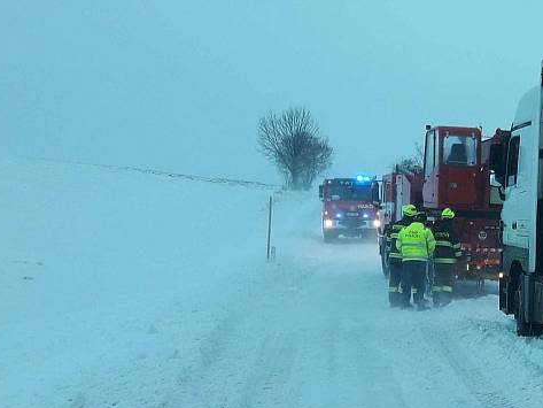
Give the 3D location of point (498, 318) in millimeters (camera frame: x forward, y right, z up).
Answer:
(12796, 3897, -1966)

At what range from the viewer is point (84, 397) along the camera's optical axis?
669 cm

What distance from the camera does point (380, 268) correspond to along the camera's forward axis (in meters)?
22.4

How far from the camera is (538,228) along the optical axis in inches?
401

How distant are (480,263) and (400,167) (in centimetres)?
522

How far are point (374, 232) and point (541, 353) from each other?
23.7 meters

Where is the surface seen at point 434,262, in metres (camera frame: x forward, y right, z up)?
(14.59, 3.17, -1.14)

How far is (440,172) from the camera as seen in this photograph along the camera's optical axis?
1632cm

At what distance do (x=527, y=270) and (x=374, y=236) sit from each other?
2309 cm

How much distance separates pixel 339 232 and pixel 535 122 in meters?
21.0

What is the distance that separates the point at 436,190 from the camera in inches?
648

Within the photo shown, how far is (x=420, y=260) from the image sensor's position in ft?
45.1

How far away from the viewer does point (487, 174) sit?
1631 cm

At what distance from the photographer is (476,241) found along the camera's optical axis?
627 inches

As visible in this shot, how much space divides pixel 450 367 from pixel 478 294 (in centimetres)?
855

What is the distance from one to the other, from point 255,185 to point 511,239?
203 ft

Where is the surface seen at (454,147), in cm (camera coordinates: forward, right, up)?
(1656, 401, 123)

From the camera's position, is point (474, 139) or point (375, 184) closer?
point (474, 139)

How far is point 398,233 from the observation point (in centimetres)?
1437
